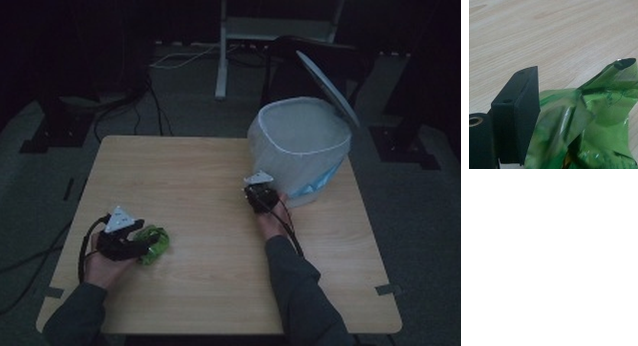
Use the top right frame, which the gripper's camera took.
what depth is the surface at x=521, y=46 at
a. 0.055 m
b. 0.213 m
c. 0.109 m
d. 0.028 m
b
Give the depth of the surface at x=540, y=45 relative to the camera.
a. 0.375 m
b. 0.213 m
b
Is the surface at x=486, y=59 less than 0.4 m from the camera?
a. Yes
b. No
a
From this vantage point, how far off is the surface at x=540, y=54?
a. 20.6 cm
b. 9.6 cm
a
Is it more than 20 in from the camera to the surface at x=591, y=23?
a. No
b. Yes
a
